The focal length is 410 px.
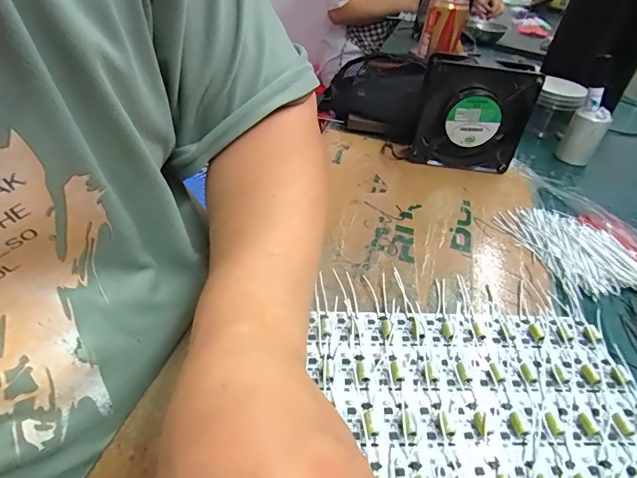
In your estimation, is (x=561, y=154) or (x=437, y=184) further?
(x=561, y=154)

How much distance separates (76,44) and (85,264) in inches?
4.53

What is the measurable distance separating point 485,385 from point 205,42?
27.4 cm

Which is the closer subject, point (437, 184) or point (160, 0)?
point (160, 0)

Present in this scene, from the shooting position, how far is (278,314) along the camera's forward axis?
0.205 meters

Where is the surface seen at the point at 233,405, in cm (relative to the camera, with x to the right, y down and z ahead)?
(-3.2, 6.2, 15.6)

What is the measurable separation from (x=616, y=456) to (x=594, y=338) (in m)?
0.088

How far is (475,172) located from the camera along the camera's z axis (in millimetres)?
510

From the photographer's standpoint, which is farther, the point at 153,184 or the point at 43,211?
the point at 153,184

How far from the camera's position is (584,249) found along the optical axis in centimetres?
39.1

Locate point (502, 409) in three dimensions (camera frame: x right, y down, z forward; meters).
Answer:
(0.116, 0.107, 0.260)

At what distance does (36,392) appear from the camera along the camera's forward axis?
0.692 ft

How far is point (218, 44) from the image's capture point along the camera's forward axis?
9.48 inches

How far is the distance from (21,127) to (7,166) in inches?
0.72

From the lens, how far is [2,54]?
15.8 centimetres

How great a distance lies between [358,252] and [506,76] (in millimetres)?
259

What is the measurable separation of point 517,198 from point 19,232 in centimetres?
46.3

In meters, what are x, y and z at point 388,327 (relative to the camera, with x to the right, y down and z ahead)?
(0.051, 0.064, 0.302)

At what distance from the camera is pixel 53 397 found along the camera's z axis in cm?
21.8

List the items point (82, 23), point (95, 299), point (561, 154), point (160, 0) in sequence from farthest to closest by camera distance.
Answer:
point (561, 154)
point (95, 299)
point (160, 0)
point (82, 23)

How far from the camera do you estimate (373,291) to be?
334 mm

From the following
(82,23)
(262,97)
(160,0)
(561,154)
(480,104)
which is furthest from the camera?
(561,154)

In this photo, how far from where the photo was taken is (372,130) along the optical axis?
0.564 metres
